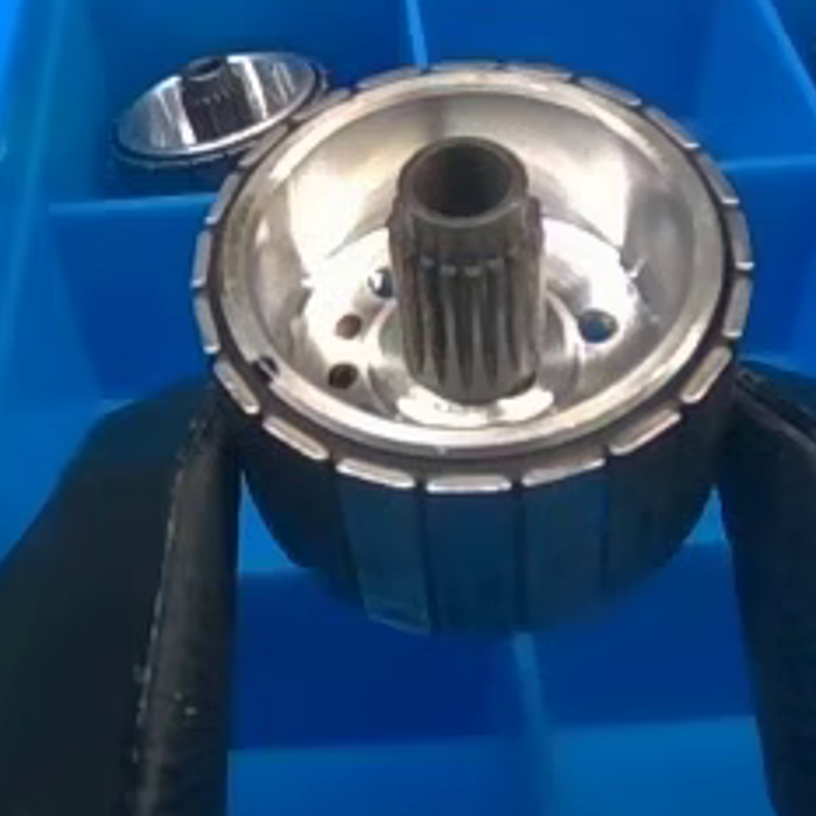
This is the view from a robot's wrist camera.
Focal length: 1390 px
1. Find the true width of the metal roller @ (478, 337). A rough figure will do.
Approximately 4 cm.
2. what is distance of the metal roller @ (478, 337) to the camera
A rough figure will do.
That's 9 cm.
